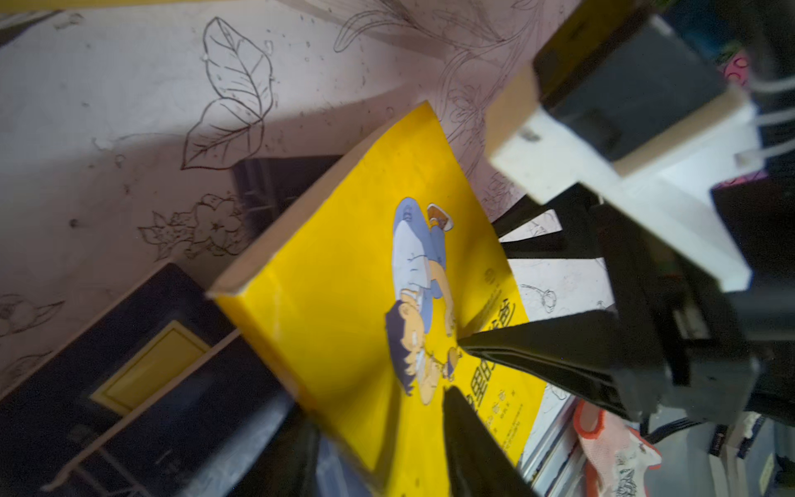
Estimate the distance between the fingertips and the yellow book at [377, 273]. 4.3 cm from the fingertips.
